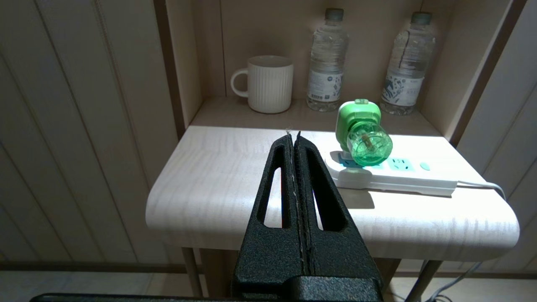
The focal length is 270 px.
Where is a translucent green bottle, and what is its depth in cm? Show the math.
Location: (364, 139)
Endpoints: (349, 101), (373, 165)
Size in the image = √((373 - 349)² + (165 - 101)²) = 68 px
True size ≈ 8.3 cm
Depth = focal length × true size / size in the image = 270 × 8.3 / 68 = 33.0 cm
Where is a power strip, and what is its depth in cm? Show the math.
Location: (401, 174)
Endpoints: (388, 190), (392, 158)
Size in the image = √((392 - 388)² + (190 - 158)²) = 32 px
True size ≈ 4.5 cm
Depth = focal length × true size / size in the image = 270 × 4.5 / 32 = 38.0 cm
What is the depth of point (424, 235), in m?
0.328
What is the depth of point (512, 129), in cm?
69.3
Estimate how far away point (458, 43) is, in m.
0.459
